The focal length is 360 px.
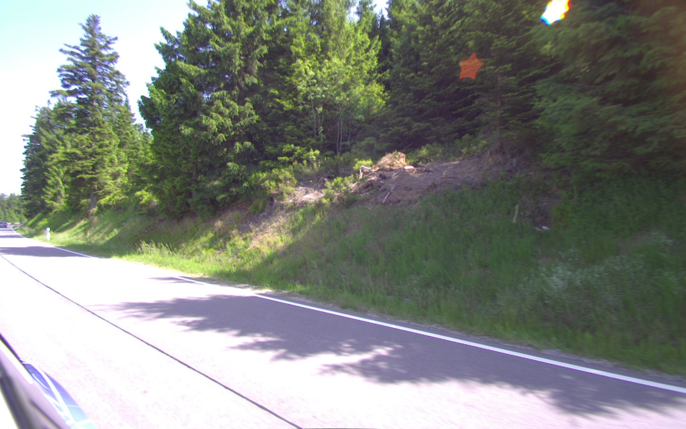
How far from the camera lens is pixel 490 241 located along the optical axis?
777 cm

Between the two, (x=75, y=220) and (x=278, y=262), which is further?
(x=75, y=220)

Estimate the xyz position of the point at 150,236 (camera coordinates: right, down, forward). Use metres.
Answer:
(-10.38, 1.27, 19.80)

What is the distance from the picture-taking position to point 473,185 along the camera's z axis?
9332 millimetres

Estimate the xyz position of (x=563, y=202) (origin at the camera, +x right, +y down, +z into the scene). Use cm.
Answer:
(488, -22, 768)

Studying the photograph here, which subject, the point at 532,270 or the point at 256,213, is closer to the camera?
the point at 532,270

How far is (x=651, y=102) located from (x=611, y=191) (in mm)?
1672

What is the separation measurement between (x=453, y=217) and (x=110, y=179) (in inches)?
1569

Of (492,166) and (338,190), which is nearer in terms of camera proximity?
(492,166)

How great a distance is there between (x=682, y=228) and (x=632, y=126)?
69.5 inches

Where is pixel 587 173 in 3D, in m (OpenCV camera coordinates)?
(5.82, -0.91, 8.31)

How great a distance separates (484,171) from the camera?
9829mm

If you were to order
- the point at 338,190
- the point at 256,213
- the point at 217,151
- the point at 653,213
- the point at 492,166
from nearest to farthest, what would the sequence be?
the point at 653,213 < the point at 492,166 < the point at 338,190 < the point at 256,213 < the point at 217,151

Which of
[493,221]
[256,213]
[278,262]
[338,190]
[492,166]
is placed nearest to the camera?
[493,221]

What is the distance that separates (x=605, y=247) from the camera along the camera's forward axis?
242 inches

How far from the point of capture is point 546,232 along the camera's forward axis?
731 cm

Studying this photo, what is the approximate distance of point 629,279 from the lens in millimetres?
5512

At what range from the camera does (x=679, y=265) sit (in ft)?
17.4

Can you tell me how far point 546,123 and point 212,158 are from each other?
13706 millimetres

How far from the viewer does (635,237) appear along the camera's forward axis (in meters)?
5.98

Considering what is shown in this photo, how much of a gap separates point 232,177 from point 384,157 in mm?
6971

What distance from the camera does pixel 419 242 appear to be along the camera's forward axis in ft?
28.6

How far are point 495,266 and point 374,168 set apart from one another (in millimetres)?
6362
